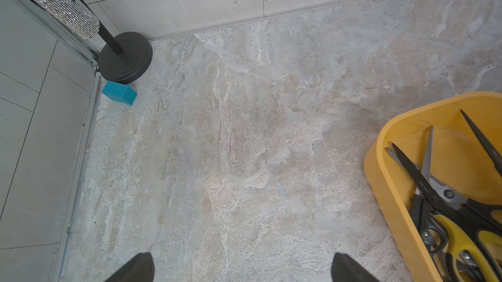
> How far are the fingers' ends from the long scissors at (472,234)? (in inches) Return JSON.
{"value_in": 11.2}
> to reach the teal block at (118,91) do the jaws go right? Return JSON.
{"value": false}
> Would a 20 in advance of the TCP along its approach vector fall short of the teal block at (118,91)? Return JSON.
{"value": false}
